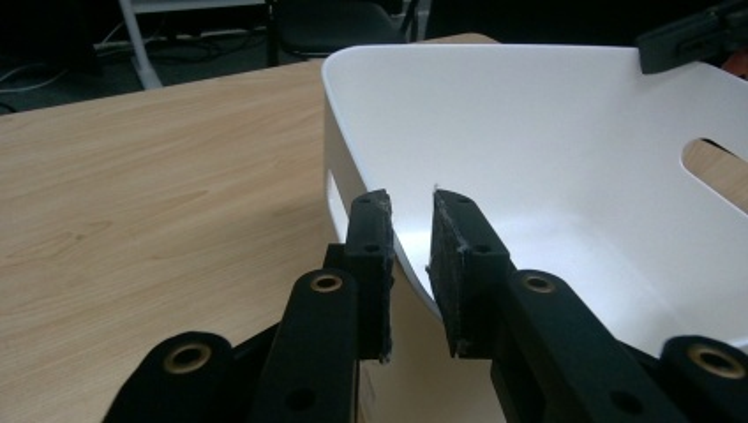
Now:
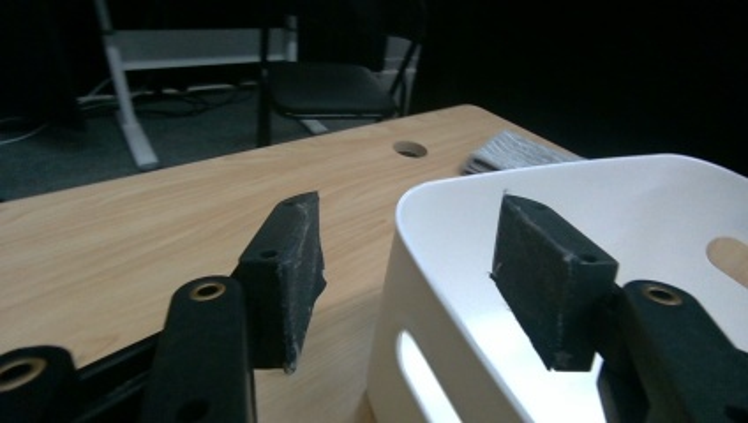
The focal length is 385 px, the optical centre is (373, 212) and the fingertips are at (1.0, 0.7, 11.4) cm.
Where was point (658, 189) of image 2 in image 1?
[633, 86]
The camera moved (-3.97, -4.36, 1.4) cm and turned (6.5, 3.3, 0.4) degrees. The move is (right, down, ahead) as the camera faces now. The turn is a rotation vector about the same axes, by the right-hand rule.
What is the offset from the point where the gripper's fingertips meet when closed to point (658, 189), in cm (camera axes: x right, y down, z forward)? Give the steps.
Same point in image 1: (633, 86)
Lens distortion: small
Corrected for the turn = (633, 86) rotated by (-6.5, -3.3, -0.4) degrees = (594, 135)
Disparity in x = 594 - 658 = -64 px
Pixels from centre = 594 - 373 = 221 px
Depth = (focal length * move right - pixels from centre * move ahead) / disparity = (385 * (-3.97) - 221 * 1.4) / (-64) = (-1528.45 - 309.4) / (-64) = -1837.85 / (-64) = 28.7 cm
Right of the camera ≈ 21.5 cm
Down from the camera ≈ -1.7 cm
From the fingertips = (right, down, depth) - fingertips = (21.5, -1.7, 28.7) - (1.0, 0.7, 11.4) = (20.5, -2.4, 17.3) cm
Between the fingers? no
